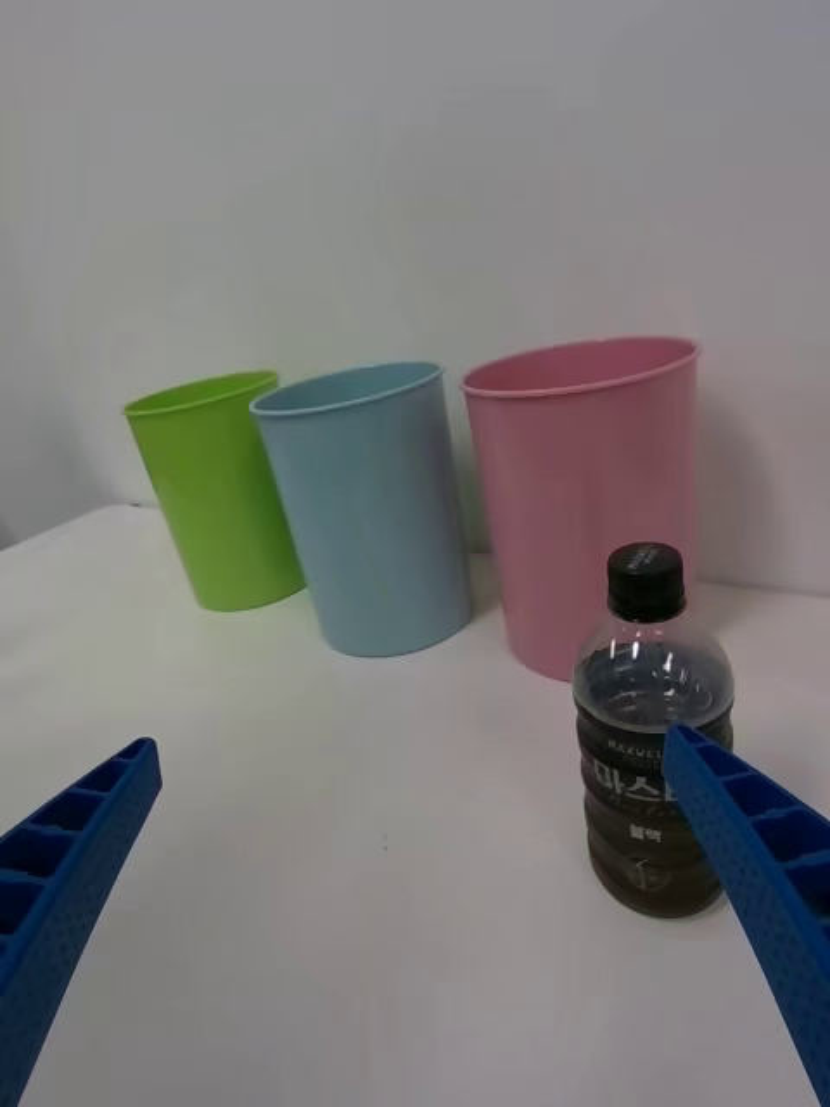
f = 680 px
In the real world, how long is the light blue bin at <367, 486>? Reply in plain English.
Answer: Measured end to end, the light blue bin at <367, 486> is approximately 0.260 m.
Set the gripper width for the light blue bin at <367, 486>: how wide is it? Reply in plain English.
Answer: The width across the light blue bin at <367, 486> works out to 0.143 m.
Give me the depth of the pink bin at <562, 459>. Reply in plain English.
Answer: The pink bin at <562, 459> lies at roughly 0.430 m from the camera.
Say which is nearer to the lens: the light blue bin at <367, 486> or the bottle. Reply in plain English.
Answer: Out of the light blue bin at <367, 486> and the bottle, closest to the camera is the bottle.
